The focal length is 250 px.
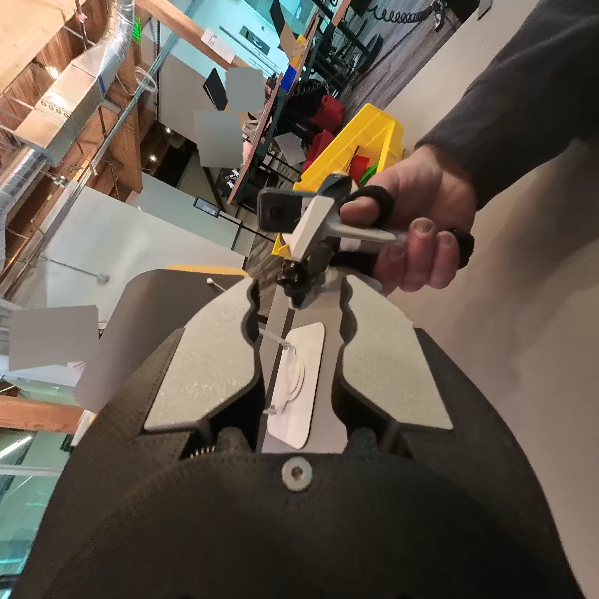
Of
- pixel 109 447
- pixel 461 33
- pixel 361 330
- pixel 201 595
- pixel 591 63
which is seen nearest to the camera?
pixel 201 595

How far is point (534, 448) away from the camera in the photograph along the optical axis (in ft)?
0.60

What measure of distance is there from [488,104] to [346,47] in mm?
4835

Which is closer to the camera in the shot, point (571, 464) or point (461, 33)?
point (571, 464)

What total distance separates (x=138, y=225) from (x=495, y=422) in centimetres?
538.6

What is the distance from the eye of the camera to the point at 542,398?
0.622 feet

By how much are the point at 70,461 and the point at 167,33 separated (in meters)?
7.57

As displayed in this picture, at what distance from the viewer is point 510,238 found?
0.25 metres

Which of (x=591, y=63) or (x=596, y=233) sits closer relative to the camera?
(x=591, y=63)

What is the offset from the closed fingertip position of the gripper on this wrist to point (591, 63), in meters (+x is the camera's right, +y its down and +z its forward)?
(0.187, -0.141, 0.018)

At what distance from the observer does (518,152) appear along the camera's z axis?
187mm

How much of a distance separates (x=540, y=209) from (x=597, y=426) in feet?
0.60

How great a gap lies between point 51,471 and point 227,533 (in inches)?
177.36

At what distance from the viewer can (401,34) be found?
243.0 cm

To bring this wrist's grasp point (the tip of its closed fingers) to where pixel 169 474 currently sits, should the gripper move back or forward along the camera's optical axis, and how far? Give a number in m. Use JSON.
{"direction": "back", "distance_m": 0.094}

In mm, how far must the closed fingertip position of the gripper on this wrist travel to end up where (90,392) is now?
542

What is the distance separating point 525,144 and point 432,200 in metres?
0.07

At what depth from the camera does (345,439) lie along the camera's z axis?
344 mm

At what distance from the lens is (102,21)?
343.7cm

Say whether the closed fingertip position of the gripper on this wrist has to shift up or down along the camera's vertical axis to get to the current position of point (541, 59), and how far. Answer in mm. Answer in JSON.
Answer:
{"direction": "up", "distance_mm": 151}

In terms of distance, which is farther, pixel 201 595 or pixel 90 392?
pixel 90 392

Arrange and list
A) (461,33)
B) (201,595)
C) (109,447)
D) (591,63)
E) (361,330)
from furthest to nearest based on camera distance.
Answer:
(461,33)
(591,63)
(361,330)
(109,447)
(201,595)

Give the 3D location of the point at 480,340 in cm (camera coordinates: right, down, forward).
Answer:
(17.4, 3.9, 24.0)

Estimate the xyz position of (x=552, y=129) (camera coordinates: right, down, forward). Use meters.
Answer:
(0.180, -0.121, 0.178)

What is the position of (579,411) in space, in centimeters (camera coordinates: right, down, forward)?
(19.1, 7.6, 17.1)

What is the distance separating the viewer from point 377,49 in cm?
282.7

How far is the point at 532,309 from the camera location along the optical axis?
0.21m
